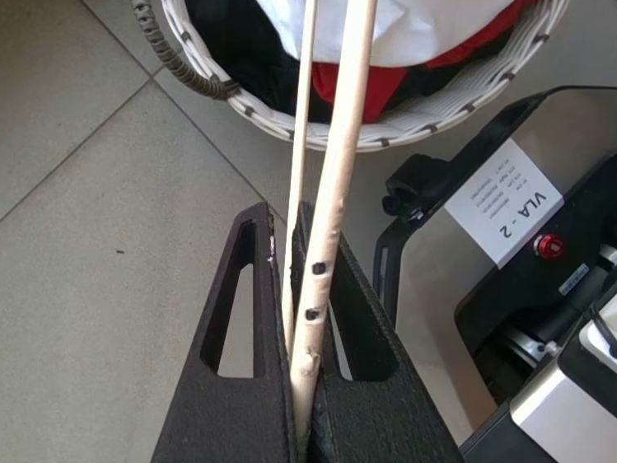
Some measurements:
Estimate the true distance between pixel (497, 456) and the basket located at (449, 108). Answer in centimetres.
30.1 centimetres
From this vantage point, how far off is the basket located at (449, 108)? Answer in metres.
0.515 metres
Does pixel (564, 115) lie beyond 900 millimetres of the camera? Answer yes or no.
no
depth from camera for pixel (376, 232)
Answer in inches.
31.5 inches
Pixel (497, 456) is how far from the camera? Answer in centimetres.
44.2 centimetres
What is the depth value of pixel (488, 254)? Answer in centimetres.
62.1 centimetres
